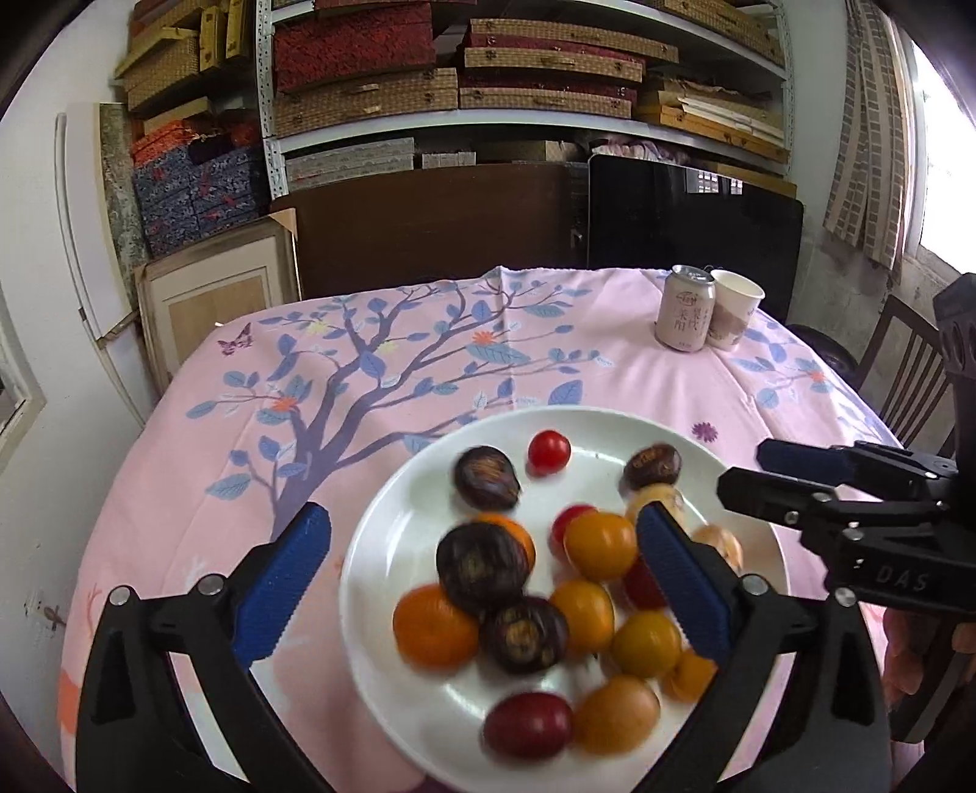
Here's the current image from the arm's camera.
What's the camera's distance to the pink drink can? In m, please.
0.363 meters.
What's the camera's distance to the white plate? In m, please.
0.208 meters.
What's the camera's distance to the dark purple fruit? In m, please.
0.225 meters.
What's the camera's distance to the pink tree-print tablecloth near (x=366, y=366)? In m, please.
0.385 meters.
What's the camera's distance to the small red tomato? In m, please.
0.247 meters.
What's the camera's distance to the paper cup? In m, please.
0.355 meters.
